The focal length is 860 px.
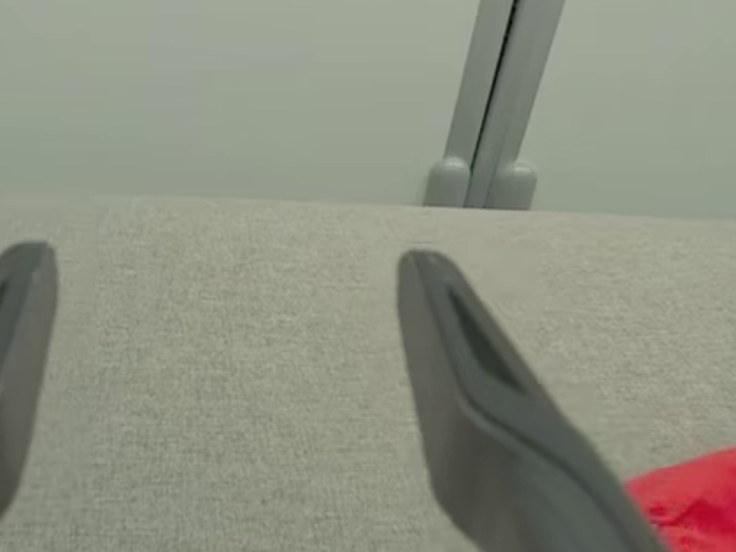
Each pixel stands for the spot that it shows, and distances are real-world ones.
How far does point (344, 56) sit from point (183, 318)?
47.4 cm

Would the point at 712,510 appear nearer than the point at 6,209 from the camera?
Yes

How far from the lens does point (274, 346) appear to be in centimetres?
34.5

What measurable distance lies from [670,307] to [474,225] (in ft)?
0.339

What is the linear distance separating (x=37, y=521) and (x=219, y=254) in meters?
0.174

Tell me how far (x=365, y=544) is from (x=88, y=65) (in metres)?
0.572

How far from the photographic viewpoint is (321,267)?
405 millimetres

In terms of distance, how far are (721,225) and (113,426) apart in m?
0.387

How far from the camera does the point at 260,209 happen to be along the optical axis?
0.451 metres

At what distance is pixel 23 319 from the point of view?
0.087 m

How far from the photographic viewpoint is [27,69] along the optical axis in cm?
70.5

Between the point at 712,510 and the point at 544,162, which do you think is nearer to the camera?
the point at 712,510

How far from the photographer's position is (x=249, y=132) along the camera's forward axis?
0.788m

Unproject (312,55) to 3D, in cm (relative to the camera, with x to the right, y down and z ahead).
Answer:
(-4.9, -19.7, 75.9)

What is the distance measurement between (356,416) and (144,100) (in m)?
0.515

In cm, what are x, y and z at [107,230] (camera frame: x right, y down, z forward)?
(-12.6, -2.2, 40.1)

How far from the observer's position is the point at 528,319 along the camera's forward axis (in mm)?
396

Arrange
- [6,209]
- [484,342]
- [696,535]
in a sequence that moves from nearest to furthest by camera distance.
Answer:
[484,342] < [696,535] < [6,209]

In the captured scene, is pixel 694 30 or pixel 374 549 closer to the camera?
pixel 374 549

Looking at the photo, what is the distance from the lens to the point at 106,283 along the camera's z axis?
362 millimetres

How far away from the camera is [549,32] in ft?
2.614

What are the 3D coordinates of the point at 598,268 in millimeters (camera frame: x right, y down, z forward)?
(111, -4, 453)

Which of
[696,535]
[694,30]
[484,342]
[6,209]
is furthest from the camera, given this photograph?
[694,30]
